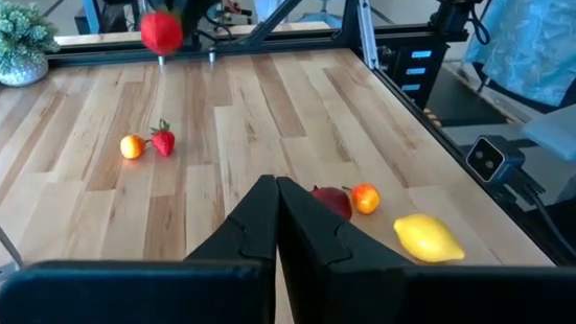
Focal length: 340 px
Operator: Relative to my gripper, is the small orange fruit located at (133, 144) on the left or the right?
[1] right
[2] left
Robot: [2]
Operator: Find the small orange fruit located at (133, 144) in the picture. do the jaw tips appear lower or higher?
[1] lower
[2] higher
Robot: [1]
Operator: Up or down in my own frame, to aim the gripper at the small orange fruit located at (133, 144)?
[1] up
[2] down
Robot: [2]
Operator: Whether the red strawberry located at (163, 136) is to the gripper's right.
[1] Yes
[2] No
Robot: [2]
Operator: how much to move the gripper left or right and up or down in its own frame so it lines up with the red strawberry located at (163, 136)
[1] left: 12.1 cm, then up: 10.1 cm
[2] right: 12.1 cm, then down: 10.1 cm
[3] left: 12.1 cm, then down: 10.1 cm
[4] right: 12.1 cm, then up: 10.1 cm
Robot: [3]
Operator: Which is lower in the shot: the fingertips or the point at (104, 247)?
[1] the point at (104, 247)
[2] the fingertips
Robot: [1]
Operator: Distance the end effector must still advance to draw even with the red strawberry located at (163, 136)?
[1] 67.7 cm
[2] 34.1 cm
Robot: [2]
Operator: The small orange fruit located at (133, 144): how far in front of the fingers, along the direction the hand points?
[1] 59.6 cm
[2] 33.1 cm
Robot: [2]
